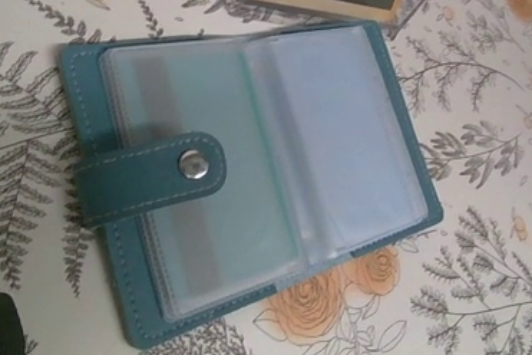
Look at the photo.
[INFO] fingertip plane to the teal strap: 7.8 cm
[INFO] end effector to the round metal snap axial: 8.6 cm
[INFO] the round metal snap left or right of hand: left
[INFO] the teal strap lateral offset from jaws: left by 5.0 cm
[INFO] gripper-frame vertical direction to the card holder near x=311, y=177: down
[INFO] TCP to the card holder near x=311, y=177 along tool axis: 12.4 cm
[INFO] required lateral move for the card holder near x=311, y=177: right
